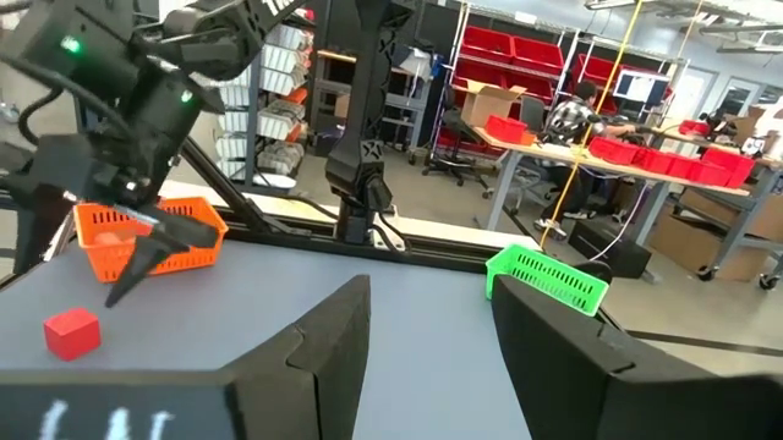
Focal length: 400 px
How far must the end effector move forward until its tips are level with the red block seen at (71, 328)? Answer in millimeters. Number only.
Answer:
188
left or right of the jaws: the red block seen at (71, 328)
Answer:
left
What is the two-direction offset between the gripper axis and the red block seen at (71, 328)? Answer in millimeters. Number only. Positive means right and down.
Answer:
(-289, 150)
